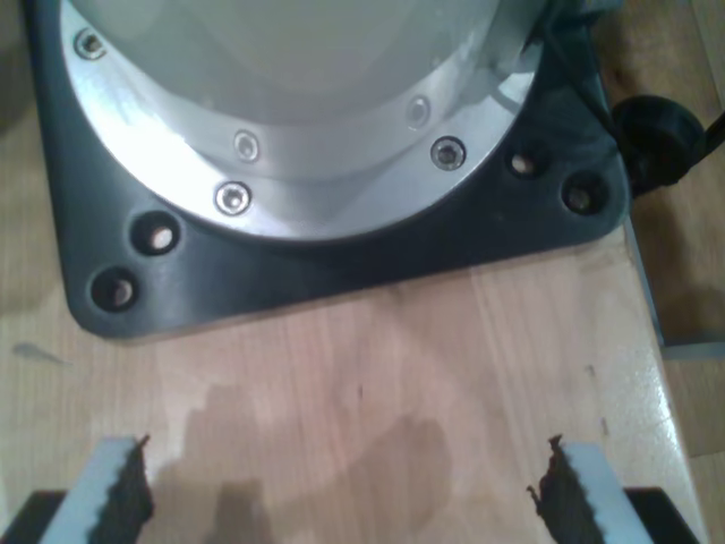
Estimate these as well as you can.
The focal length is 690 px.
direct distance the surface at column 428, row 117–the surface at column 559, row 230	4.5 centimeters
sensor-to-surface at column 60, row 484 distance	17.2 centimeters
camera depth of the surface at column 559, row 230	17.5 centimeters
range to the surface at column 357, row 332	17.7 centimeters
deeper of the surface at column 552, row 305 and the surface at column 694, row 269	The surface at column 694, row 269
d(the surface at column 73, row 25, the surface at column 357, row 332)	10.4 centimeters
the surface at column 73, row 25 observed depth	17.4 centimeters
